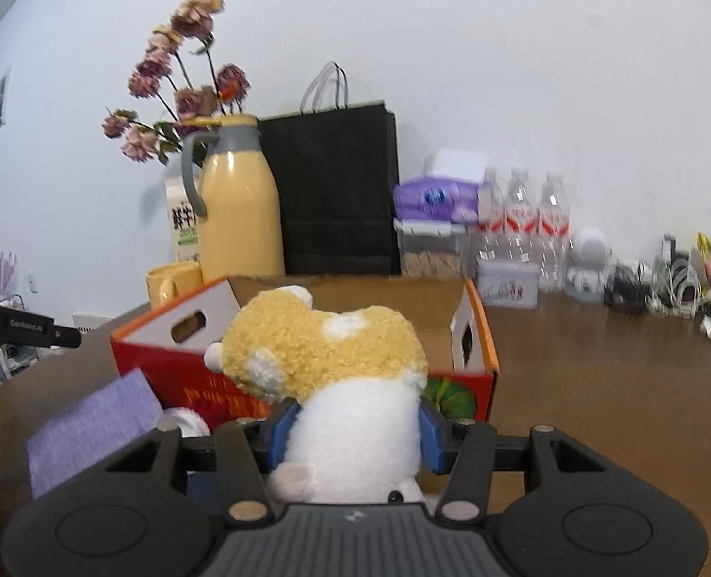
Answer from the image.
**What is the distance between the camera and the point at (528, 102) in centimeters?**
55.5

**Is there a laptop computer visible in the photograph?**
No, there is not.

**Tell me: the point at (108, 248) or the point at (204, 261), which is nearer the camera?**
point at (204, 261)

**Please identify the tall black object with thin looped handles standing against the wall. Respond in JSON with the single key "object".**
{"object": "shopping bag"}

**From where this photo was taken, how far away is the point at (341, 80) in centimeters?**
63.6

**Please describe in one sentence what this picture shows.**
A black gripper holds a yellow and white plush toy in front of an open red cardboard box on a brown table, with a jug, flowers, a black bag, bottles and other items behind it.

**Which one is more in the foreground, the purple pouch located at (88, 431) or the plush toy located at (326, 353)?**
plush toy

